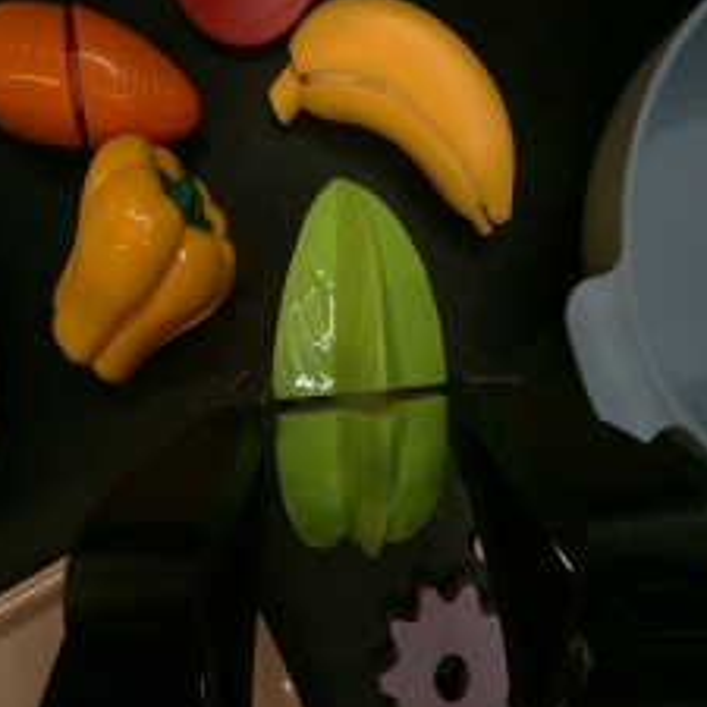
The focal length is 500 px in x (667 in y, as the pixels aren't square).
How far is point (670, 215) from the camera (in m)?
0.187
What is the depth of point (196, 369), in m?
0.181
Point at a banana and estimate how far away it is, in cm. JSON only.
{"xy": [384, 64], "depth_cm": 16.0}
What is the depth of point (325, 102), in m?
0.168
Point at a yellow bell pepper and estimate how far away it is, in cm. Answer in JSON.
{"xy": [152, 259], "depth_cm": 13.8}
